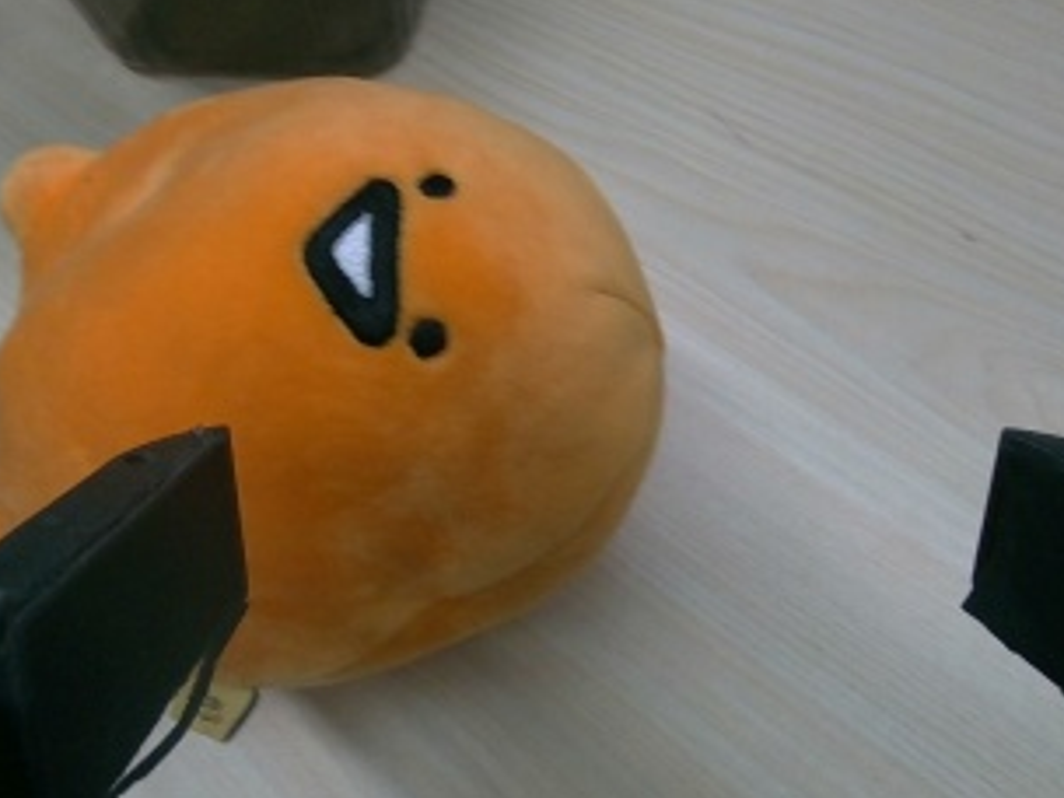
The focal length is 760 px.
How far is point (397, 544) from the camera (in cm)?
13.2
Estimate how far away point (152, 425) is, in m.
0.113
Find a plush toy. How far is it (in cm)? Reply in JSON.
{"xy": [334, 271], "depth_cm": 12.0}
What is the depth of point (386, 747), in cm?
18.2
